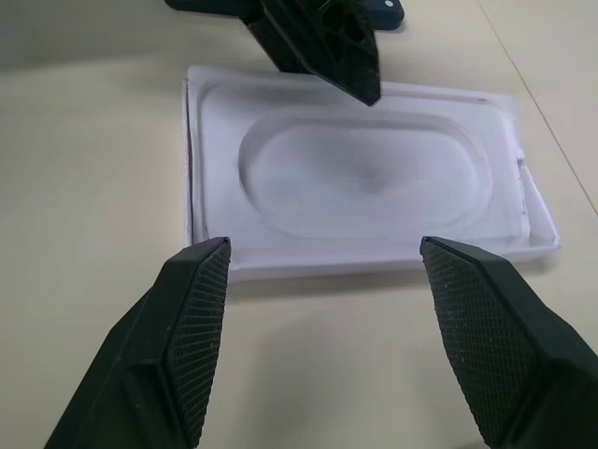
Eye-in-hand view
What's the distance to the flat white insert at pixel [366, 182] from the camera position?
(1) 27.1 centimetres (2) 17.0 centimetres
(2) 17.0 centimetres

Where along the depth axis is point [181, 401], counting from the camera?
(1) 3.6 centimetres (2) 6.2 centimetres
(2) 6.2 centimetres

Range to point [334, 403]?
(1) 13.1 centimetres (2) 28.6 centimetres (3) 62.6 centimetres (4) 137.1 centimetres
(1) 13.1 centimetres

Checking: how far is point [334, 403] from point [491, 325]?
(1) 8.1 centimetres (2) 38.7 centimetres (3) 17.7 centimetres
(1) 8.1 centimetres

